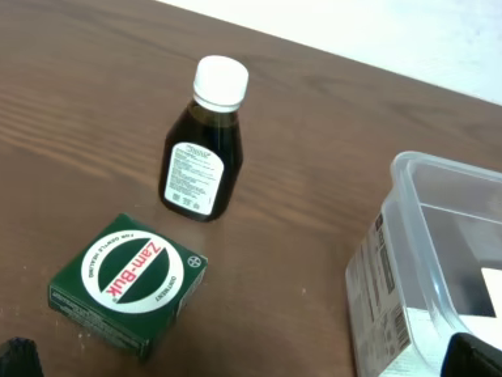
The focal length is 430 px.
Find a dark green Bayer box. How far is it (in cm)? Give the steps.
Location: (122, 287)
Edges: (94, 333), (155, 232)
Span in pixels = √((155 − 94)² + (333 − 232)²) = 118 px
Actual span ≈ 6.6 cm
Depth = focal length × actual span ÷ span in pixels = 430 × 6.6 ÷ 118 = 24.1 cm
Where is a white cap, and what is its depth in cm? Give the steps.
Location: (221, 77)
Edges: (213, 110), (227, 57)
Span in pixels = √((227 − 213)² + (110 − 57)²) = 55 px
Actual span ≈ 3.3 cm
Depth = focal length × actual span ÷ span in pixels = 430 × 3.3 ÷ 55 = 25.8 cm
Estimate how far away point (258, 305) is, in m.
0.272
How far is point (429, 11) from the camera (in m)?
0.528
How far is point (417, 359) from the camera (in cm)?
19.8
